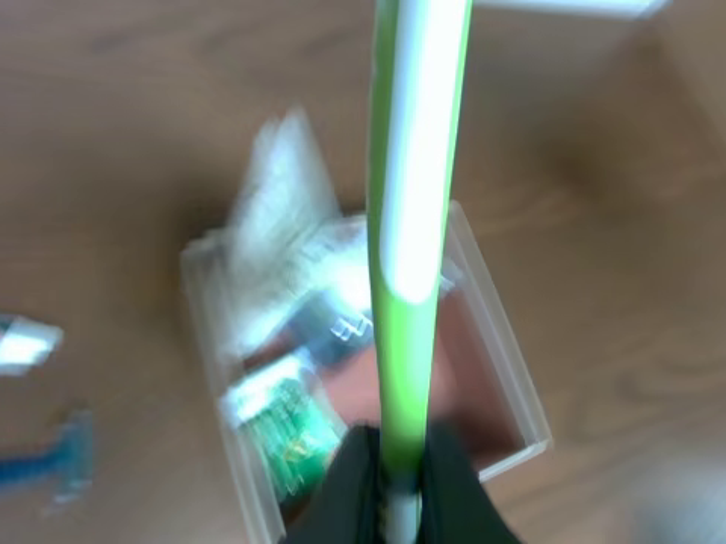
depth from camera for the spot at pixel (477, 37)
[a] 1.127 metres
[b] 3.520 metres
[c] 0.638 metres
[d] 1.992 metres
c
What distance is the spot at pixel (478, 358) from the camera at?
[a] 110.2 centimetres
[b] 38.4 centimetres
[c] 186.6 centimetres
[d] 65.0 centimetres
b
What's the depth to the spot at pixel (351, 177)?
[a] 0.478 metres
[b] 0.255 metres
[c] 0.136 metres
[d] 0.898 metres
a
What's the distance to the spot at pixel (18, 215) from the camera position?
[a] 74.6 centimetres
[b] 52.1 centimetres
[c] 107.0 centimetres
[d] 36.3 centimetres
d
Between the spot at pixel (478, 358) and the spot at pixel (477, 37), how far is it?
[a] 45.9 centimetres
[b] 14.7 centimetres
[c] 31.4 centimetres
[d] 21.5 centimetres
a
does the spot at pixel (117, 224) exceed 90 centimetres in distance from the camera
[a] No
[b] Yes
a
